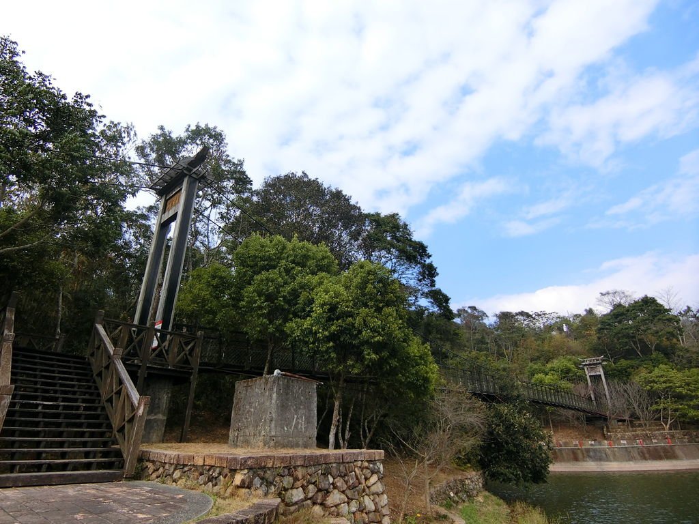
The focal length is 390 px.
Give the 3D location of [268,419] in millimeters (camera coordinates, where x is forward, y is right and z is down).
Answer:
(5344, -1120, 2188)

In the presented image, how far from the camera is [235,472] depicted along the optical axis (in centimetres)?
399

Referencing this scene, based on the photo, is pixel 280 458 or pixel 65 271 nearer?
pixel 280 458

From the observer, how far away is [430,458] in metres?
10.5

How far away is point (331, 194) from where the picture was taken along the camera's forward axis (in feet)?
65.0

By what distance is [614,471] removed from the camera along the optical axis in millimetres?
23312

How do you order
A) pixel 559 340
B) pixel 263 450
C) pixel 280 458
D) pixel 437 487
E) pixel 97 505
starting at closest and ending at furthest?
pixel 97 505 < pixel 280 458 < pixel 263 450 < pixel 437 487 < pixel 559 340

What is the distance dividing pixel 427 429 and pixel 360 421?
2.23 meters

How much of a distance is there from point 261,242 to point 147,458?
22.6 feet

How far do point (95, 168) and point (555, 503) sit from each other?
1898 centimetres

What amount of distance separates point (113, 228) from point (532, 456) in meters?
15.2

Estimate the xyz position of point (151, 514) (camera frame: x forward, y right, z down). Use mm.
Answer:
(3219, -1654, 2109)

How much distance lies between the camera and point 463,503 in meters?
12.1

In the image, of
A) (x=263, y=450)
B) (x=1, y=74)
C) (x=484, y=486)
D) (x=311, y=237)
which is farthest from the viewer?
(x=311, y=237)

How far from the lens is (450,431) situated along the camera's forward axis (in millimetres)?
11648

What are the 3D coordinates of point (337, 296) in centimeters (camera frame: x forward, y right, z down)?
(970, -30, 87)

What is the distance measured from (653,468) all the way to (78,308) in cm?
3109

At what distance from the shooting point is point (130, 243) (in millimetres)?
16016

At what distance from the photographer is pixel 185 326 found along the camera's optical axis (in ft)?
35.9

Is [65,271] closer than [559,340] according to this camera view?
Yes

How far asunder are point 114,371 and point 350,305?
5095 millimetres

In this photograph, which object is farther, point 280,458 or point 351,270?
point 351,270

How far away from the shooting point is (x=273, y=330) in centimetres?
998
